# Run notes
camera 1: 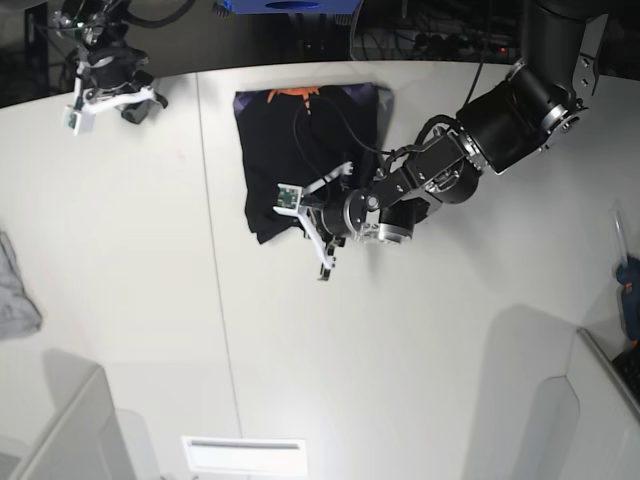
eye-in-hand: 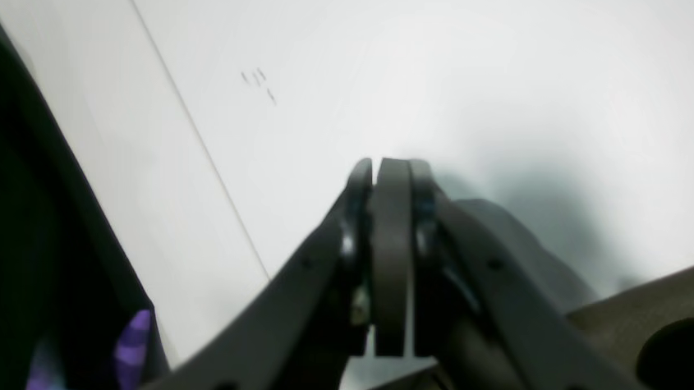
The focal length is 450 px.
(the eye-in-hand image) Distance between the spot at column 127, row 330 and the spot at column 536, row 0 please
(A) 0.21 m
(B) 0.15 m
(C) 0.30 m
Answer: A
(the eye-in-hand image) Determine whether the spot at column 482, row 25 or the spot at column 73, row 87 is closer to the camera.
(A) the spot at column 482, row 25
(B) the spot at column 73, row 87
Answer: A
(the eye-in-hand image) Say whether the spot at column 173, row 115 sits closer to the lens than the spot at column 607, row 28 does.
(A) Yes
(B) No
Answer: B
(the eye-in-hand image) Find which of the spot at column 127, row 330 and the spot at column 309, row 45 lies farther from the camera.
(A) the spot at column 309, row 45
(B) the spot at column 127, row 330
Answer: B
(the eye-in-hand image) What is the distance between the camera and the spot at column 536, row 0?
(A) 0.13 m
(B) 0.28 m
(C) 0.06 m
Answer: A
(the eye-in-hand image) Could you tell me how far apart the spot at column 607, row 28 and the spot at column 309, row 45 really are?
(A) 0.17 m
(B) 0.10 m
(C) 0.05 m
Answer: B
